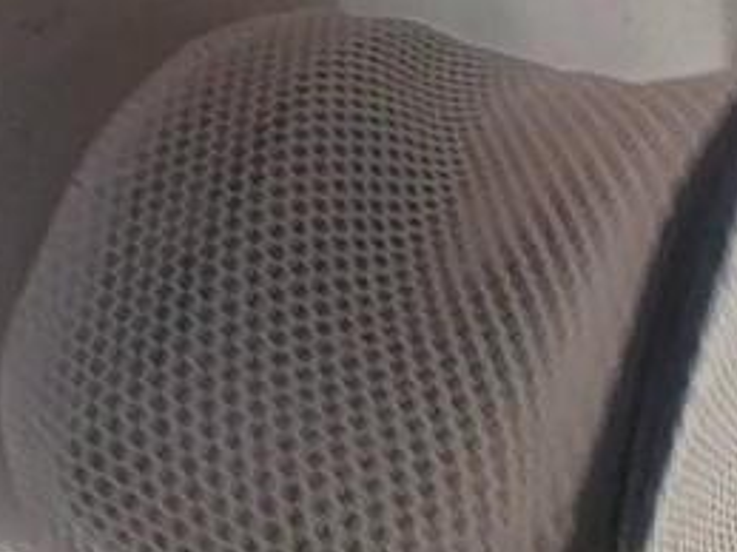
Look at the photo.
How far away from the viewer does the spot at (479, 180) sit in centimetres? Answer in JSON. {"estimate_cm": 13.8}
Find the depth of the spot at (391, 473). In centimetres, please. Answer in JSON. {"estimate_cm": 12.2}
At what distance from the camera does the spot at (38, 83) appear in centimetres? Answer in JSON. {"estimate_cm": 20.1}
Along the viewing direction, how far away is the spot at (638, 379) in centimetres? Answer in JSON. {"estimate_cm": 11.7}
Are the camera and the spot at (214, 231) separated by more than 5.9cm? Answer in JSON. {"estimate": true}
Any idea how far the spot at (217, 81) is from the spot at (132, 285) in centimetres? Answer in JSON. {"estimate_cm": 4.0}
Estimate how far from the lens the spot at (217, 81) is. In centimetres, please. Answer in JSON. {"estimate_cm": 16.0}
